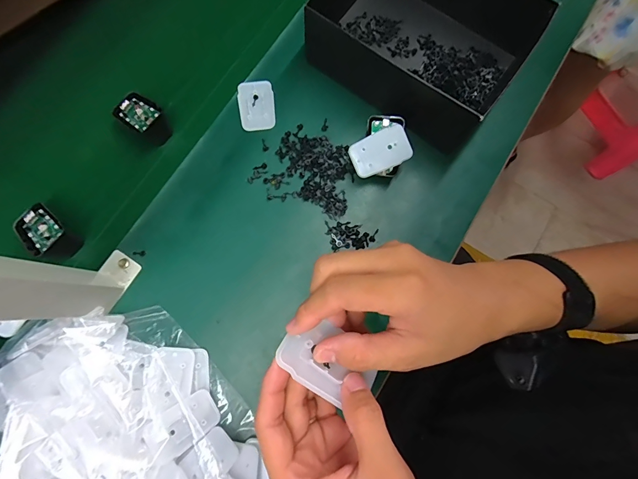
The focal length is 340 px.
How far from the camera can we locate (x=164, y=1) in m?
0.484

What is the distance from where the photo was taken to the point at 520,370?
0.879 feet

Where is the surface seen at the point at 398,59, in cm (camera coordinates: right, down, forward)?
(10.8, -24.4, 46.0)

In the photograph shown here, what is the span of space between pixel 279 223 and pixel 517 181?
110.5 cm

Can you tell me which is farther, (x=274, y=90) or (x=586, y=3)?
(x=586, y=3)

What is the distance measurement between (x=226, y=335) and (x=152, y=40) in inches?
16.26

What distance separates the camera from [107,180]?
17.02 inches

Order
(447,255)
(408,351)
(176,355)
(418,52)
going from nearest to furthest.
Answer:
(408,351) < (176,355) < (447,255) < (418,52)

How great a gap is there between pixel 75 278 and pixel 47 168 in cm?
16.9

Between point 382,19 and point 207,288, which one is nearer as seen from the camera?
point 207,288

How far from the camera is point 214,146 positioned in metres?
0.421

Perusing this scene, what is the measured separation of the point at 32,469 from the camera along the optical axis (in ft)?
0.991

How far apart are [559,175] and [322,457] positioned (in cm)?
138.1

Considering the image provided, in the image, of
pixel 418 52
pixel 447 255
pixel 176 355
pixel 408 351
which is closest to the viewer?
pixel 408 351

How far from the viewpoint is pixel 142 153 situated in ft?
1.443

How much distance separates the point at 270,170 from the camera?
421 mm

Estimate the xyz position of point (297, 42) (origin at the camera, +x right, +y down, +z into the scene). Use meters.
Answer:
(-0.029, -0.265, 0.455)

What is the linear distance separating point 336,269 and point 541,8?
417mm

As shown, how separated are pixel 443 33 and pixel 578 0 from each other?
25.3 cm

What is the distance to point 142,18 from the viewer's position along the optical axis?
0.475 meters

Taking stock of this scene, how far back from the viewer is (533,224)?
1207 mm

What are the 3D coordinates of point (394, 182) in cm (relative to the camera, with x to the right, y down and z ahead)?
(9.5, -7.2, 42.7)

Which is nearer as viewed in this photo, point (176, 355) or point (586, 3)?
point (176, 355)
